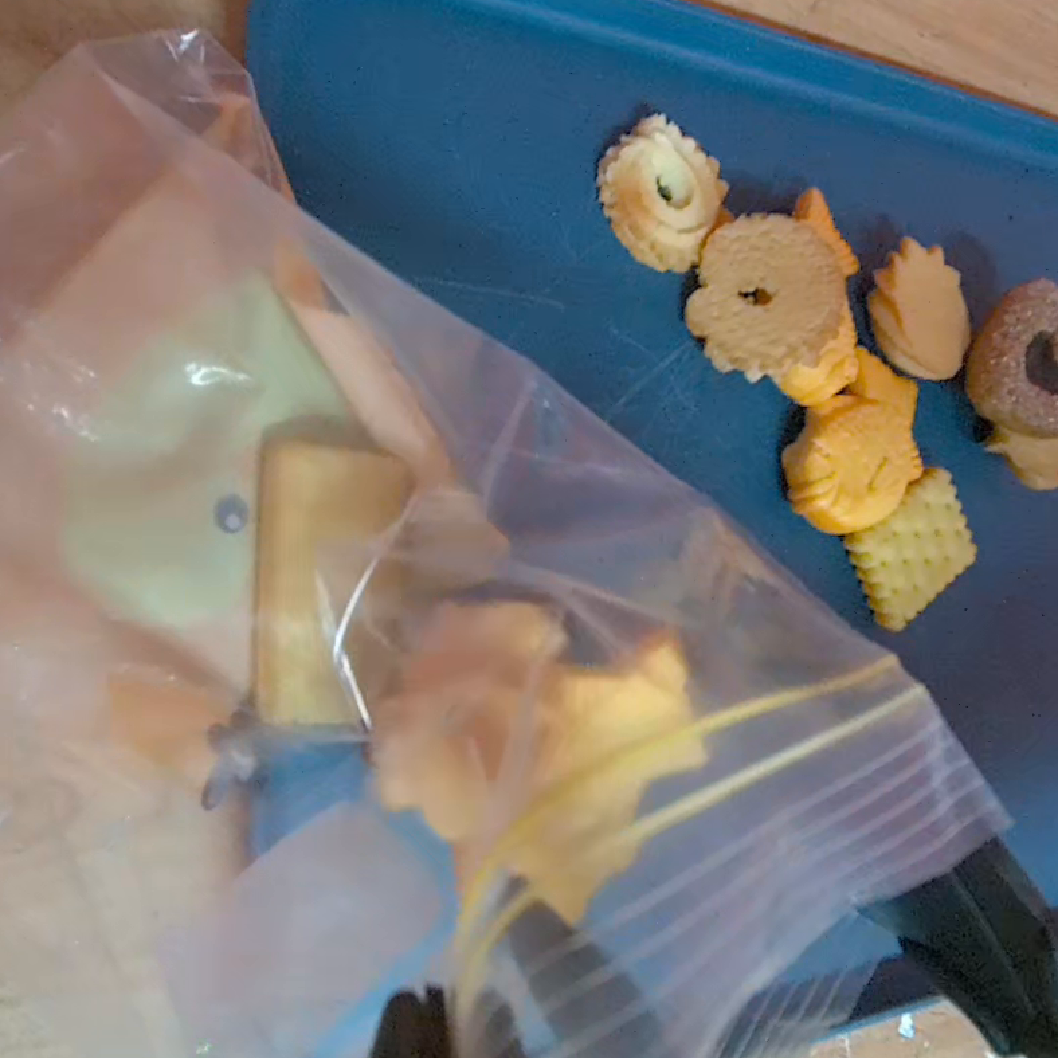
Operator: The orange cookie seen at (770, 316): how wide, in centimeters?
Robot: 4.2 cm wide.
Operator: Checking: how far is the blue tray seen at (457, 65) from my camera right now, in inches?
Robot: It's roughly 9.2 in from the lens.
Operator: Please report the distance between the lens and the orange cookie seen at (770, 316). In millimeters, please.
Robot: Its depth is about 245 mm.
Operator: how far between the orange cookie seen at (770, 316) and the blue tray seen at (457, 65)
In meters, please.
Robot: ~0.103 m
